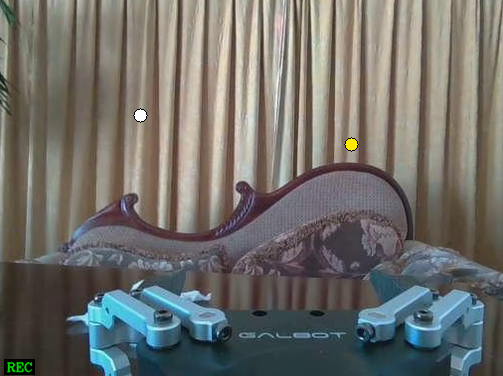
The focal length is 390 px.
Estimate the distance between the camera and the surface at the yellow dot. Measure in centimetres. 238 cm
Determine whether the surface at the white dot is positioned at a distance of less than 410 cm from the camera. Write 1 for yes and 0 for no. 1
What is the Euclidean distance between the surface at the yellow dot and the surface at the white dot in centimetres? 131 cm
